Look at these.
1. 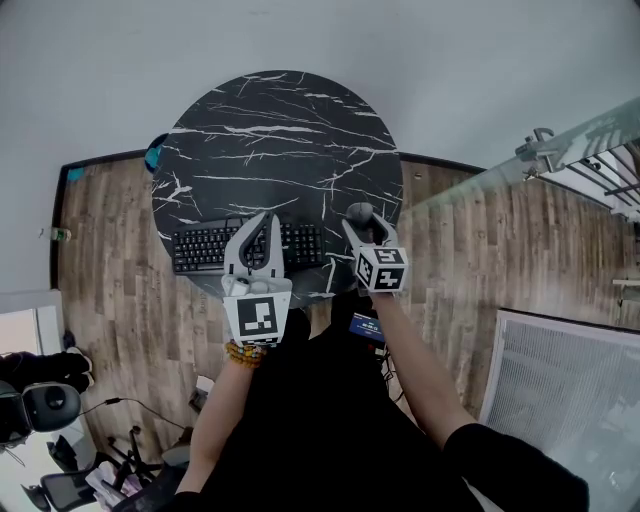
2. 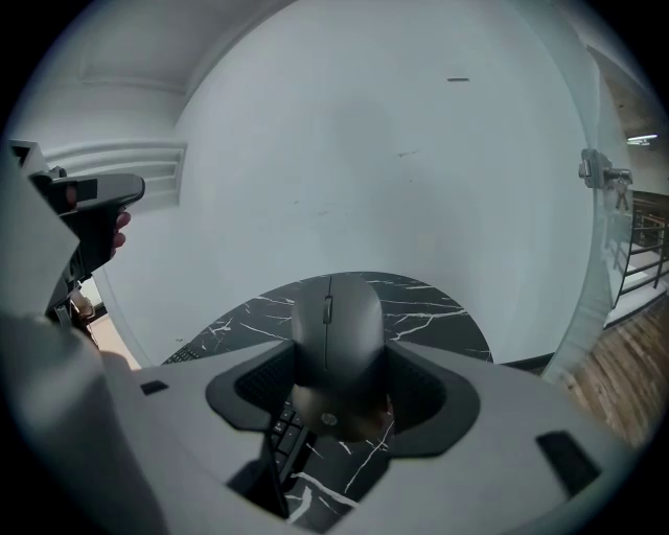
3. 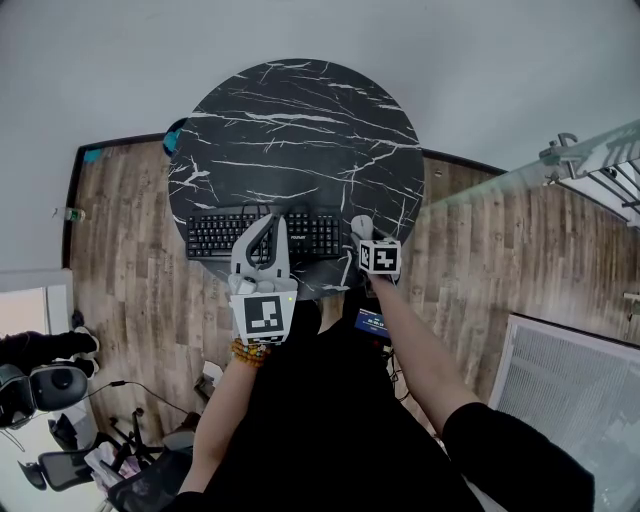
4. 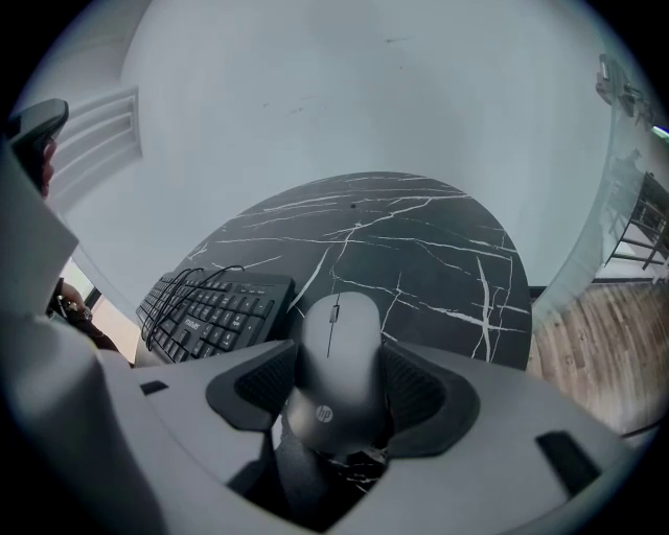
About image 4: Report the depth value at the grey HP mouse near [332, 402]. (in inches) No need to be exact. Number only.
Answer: 3
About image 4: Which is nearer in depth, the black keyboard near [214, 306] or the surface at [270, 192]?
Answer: black keyboard near [214, 306]
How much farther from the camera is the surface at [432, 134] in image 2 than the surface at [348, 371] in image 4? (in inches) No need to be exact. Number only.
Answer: 13
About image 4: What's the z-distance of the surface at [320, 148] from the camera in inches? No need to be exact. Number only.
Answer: 20
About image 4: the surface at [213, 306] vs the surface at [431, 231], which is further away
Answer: surface at [431, 231]
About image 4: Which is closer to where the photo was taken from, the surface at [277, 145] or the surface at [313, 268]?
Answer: surface at [313, 268]
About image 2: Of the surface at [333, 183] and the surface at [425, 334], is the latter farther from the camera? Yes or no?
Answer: no
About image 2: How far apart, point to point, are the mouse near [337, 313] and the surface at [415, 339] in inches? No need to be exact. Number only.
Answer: 10
